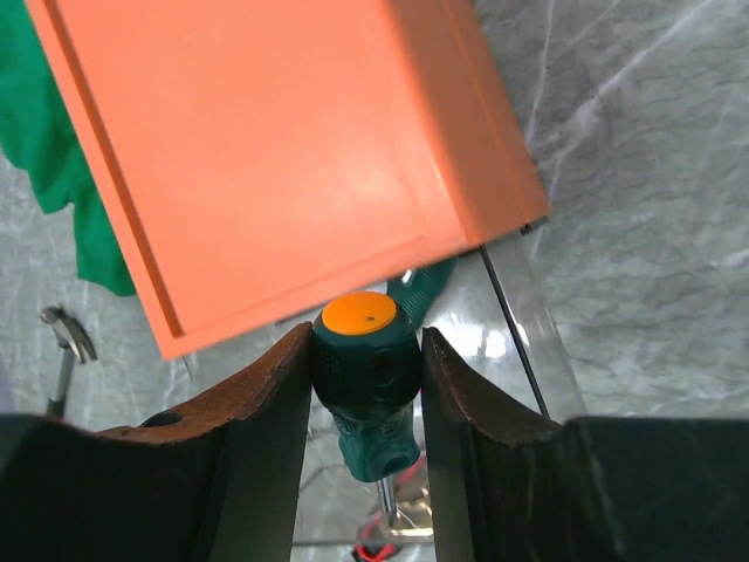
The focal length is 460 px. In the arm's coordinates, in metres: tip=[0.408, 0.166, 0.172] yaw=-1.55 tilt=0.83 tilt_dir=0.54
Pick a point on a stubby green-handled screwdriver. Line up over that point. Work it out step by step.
Stubby green-handled screwdriver: pixel (365, 344)
Where the gripper would land: (498, 267)
Gap right in the image ≈ 0.012 m (as if seen from straight overhead; perspective puts the point's pixel left of the landing spot)
Gap up in the image ≈ 0.006 m (as if seen from straight overhead; perspective puts the point's pixel below the landing spot)
Image right, in the arm's axes = (cos(yaw), sin(yaw)) = (cos(-1.55), sin(-1.55)) = (0.021, -1.000)
Image up, in the arm's axes = (-sin(yaw), cos(yaw)) = (1.000, 0.021)
Move = gap right · image right + gap up · image up = 0.012 · (0.021, -1.000) + 0.006 · (1.000, 0.021) = (0.006, -0.012) m
New position = tip + move = (0.408, 0.166) + (0.006, -0.012) = (0.414, 0.154) m
Distance to move = √(0.006² + (-0.012)²) = 0.013 m
Already lined up (within 0.02 m)? 0.013 < 0.02, so yes
